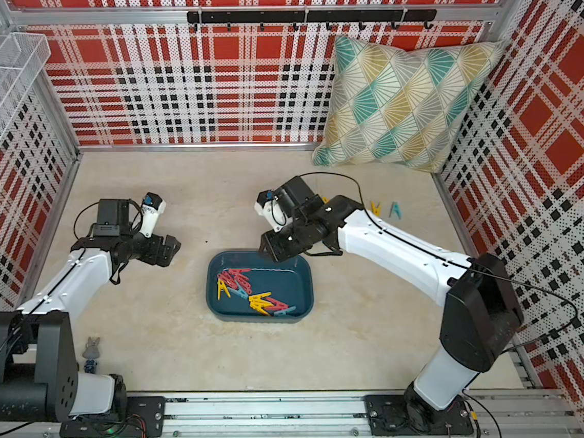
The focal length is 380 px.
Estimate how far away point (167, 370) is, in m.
0.816
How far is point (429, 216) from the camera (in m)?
1.068
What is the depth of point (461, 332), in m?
0.463
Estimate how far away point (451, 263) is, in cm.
48.6
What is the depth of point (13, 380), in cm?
43.6
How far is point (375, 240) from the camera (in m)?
0.551
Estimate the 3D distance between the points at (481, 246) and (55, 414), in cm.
107.3
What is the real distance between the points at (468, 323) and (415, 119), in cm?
65.6
